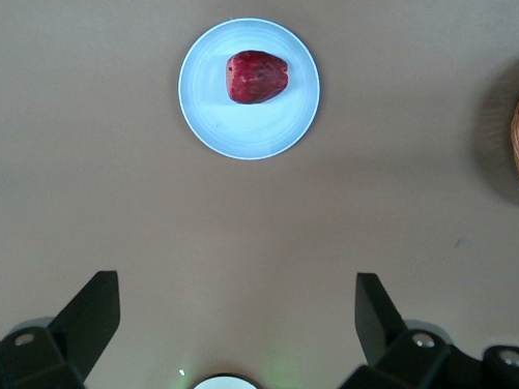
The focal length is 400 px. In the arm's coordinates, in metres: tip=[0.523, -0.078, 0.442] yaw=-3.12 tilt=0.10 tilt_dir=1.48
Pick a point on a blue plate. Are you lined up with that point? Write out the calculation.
Blue plate: pixel (260, 130)
Going straight down, the gripper lands at: (258, 132)
Offset right in the picture ≈ 0.003 m
Offset up in the picture ≈ 0.002 m
Picture right, in the arm's axes = (cos(yaw), sin(yaw)) = (cos(-3.12), sin(-3.12)) = (-1.000, -0.022)
Picture up, in the arm's axes = (-sin(yaw), cos(yaw)) = (0.022, -1.000)
Move = offset right × picture right + offset up × picture up = 0.003 × (-1.000, -0.022) + 0.002 × (0.022, -1.000) = (-0.003, -0.002) m
Target = tip + move = (0.523, -0.078) + (-0.003, -0.002) = (0.520, -0.080) m
Distance to move = √((-0.003)² + (-0.002)²) = 0.004 m
Lined up (within 0.02 m)? 0.004 < 0.02, so yes
